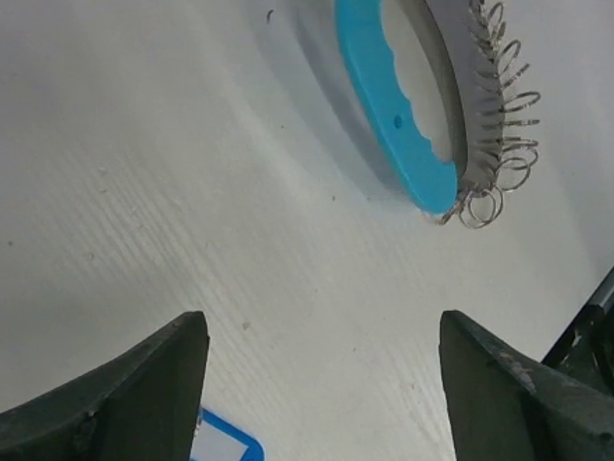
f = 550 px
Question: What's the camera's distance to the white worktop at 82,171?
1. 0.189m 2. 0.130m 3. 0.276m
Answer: 1

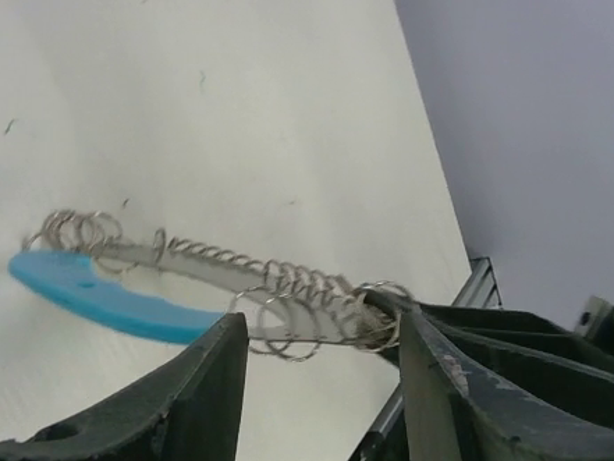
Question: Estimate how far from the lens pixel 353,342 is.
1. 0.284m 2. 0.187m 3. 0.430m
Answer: 2

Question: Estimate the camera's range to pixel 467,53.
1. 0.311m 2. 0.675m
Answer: 2

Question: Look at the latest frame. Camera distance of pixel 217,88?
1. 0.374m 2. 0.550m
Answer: 1

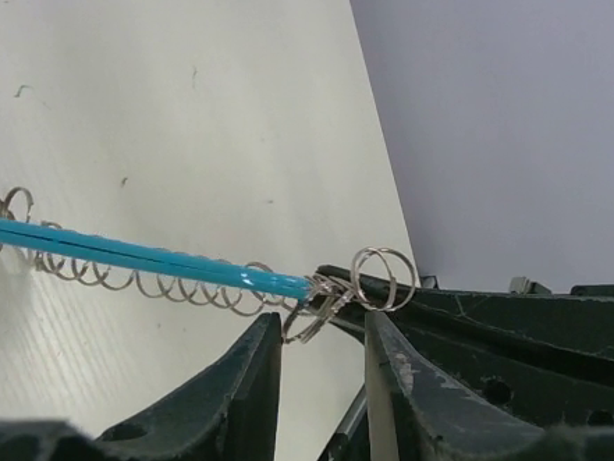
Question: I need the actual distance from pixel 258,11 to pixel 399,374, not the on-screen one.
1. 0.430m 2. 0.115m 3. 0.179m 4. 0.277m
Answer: 1

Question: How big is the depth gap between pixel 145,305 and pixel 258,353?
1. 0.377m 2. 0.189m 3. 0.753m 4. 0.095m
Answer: 2

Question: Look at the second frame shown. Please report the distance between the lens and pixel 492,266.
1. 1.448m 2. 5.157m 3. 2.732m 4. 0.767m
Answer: 4

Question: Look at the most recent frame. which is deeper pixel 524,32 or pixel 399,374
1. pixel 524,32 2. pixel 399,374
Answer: 1

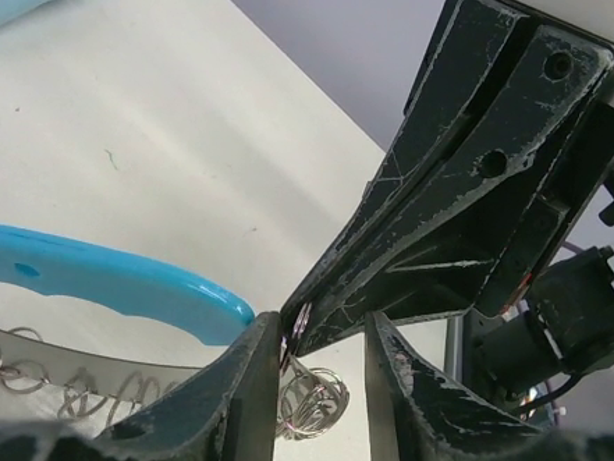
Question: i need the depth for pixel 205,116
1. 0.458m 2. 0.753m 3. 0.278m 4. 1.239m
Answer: 1

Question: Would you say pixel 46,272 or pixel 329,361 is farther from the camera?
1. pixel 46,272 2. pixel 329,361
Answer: 2

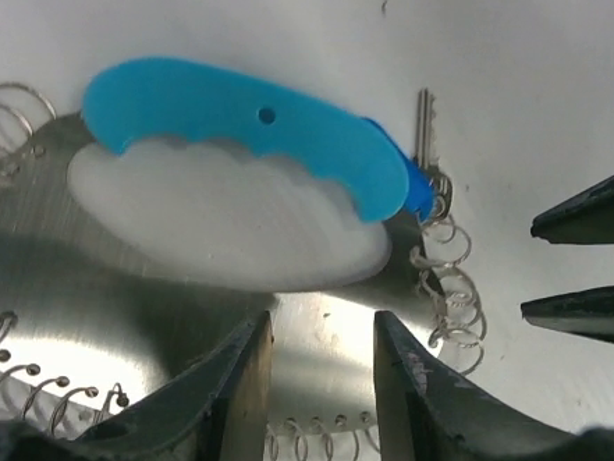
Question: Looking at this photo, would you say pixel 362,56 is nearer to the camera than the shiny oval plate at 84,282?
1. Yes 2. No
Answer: 2

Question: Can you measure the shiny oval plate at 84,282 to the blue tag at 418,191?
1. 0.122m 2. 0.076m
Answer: 1

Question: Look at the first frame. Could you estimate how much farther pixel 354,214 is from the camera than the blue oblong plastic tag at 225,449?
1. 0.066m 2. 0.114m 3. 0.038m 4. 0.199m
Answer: 3

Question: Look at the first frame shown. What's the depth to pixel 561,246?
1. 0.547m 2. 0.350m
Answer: 2

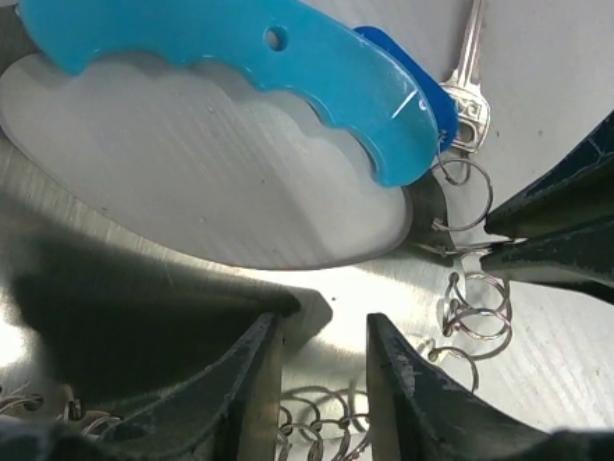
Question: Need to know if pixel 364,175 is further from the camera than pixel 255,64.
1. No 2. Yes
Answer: 2

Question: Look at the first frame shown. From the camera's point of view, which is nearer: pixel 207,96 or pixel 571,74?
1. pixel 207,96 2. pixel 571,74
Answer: 1

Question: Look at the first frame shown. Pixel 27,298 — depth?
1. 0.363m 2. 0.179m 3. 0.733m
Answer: 2

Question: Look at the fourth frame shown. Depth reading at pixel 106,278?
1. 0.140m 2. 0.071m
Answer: 1

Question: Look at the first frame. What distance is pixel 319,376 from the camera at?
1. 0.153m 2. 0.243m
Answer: 2

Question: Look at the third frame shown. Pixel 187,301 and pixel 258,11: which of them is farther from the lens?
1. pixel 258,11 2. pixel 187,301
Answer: 1

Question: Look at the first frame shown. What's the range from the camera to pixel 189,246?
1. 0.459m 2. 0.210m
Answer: 2

